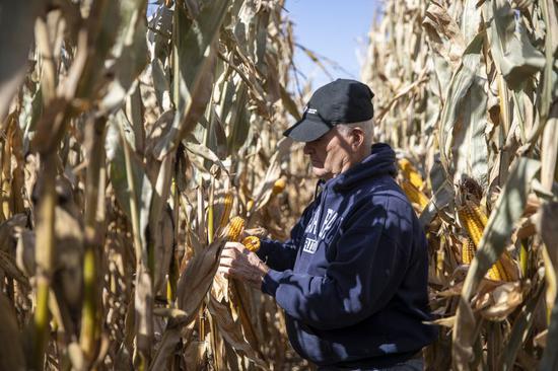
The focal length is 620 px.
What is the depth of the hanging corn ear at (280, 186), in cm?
369.1
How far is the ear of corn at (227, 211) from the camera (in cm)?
263.1
